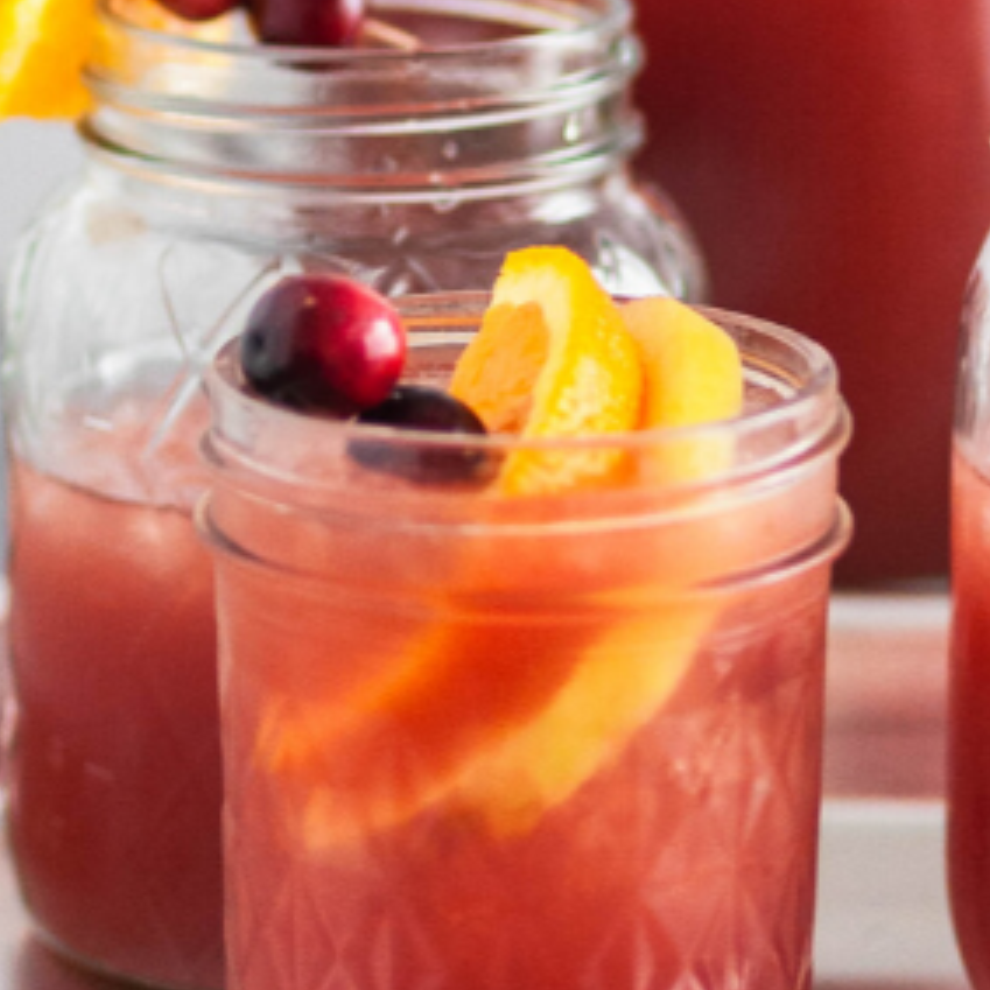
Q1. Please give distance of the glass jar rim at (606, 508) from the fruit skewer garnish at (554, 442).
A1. About 0.8cm.

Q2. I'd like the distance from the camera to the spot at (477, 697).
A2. About 63.6cm.

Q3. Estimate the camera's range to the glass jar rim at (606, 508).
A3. About 63.5cm.

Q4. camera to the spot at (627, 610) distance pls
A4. About 63.8cm.

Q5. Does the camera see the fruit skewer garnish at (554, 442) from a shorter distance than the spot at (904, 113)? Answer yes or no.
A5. Yes.

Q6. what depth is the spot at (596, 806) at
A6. About 64.0cm.

